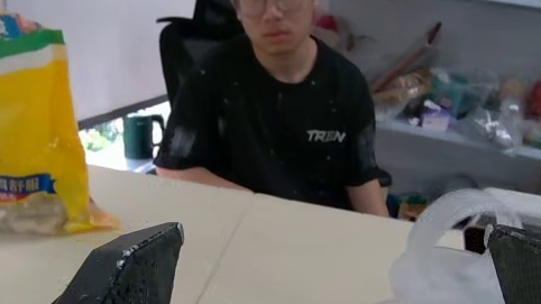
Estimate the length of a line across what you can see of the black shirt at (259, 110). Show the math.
True size ≈ 44.7 cm
Opposite edges: (180, 93), (373, 135)
Size in the image = sqrt((373 - 180)^2 + (135 - 93)^2) = 198 px
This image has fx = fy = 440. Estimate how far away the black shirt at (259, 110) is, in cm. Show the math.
Distance from the camera = focal length * true size / size in the image = 440 * 44.7 / 198 = 99.3 cm
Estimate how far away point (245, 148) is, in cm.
97.7
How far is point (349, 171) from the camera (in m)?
1.060
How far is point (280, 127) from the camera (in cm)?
96.7
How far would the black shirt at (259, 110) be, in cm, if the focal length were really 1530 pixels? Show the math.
Distance from the camera = focal length * true size / size in the image = 1530 * 44.7 / 198 = 345.4 cm
